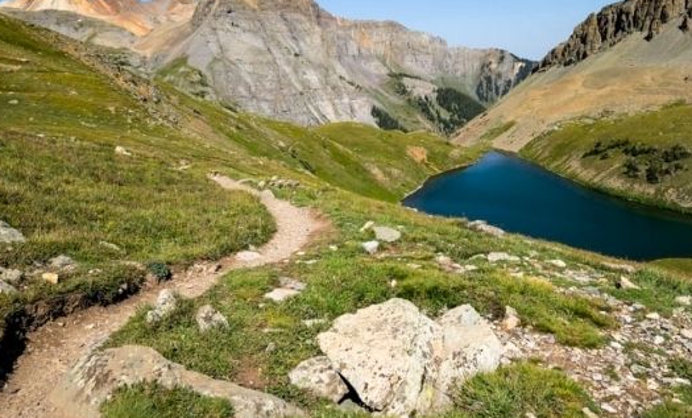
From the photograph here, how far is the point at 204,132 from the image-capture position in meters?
77.0

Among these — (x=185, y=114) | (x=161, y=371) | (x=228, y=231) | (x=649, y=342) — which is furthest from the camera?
(x=185, y=114)

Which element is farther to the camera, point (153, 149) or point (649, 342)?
point (153, 149)

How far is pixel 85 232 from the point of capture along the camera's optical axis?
63.3ft

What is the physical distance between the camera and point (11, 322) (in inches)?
494

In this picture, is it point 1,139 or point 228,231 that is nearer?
point 228,231

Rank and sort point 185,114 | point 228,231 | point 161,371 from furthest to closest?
point 185,114
point 228,231
point 161,371

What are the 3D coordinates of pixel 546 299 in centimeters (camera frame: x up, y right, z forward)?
(-292, 645, 1508)

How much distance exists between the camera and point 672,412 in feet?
31.5

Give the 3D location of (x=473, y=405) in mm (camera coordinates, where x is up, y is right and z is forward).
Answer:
(-4233, 2779, 10313)

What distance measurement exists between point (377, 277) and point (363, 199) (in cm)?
2567

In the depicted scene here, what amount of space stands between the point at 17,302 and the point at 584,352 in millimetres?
14749

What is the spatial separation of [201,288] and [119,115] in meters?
52.0

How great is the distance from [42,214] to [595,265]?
24.7 m

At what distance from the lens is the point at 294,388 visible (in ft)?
37.1

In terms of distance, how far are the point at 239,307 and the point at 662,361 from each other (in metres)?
11.9

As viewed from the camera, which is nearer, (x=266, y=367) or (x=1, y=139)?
(x=266, y=367)

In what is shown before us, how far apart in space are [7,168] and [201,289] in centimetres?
1420

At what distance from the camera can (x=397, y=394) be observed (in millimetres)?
10574

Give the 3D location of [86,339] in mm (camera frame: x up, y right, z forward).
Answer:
(-3417, -6771, 13253)

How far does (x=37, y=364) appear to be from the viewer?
1198 centimetres

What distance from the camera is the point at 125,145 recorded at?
151 feet

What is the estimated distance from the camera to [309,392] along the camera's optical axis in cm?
1122
